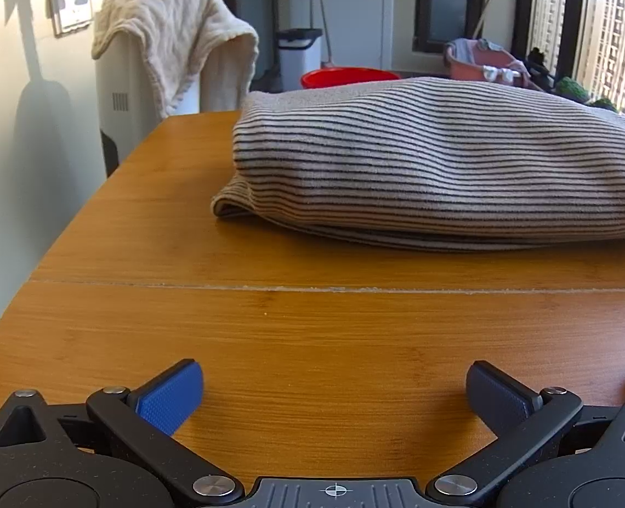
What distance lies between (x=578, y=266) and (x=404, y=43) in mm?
2493

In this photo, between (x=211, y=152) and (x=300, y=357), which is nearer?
(x=300, y=357)

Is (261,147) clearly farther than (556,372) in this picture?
Yes

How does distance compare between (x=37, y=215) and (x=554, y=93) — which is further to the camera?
(x=554, y=93)

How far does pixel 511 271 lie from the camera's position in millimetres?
201

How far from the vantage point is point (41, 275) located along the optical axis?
209mm

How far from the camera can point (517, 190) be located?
197mm

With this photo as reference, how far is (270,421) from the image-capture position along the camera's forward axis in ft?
0.465

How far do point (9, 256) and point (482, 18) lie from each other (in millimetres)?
2609

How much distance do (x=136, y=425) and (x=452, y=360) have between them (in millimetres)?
126

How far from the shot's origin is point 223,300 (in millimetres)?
191

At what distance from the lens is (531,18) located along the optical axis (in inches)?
76.18

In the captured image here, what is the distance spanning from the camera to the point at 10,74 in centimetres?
40.5

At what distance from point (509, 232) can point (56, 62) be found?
0.648 metres

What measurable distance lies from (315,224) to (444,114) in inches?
3.72

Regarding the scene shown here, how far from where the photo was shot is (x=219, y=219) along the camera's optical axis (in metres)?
0.246

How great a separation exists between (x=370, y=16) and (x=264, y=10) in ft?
2.074

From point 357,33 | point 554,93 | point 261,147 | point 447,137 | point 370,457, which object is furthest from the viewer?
point 357,33

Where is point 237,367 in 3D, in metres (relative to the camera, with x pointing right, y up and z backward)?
(-0.031, -0.046, -0.161)

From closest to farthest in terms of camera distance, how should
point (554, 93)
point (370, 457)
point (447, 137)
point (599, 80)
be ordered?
point (370, 457), point (447, 137), point (599, 80), point (554, 93)

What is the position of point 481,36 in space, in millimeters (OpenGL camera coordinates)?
(1029, 1369, -2149)

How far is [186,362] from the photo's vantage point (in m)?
0.128

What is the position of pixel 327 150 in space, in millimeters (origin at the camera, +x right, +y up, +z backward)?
(7, 49, -189)
